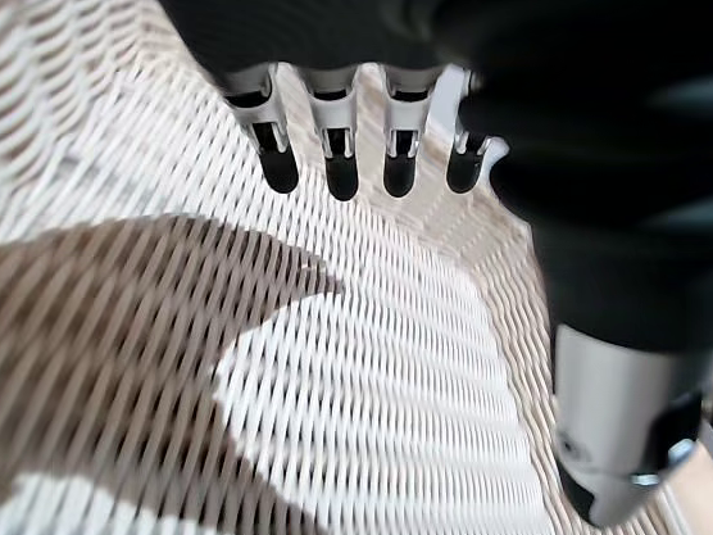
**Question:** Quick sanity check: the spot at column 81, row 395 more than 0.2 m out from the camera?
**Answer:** No

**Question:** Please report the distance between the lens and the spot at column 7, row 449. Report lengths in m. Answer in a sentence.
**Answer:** Its depth is about 0.088 m.

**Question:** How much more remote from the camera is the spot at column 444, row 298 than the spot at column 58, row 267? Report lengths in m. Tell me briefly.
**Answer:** Looks like 0.145 m.

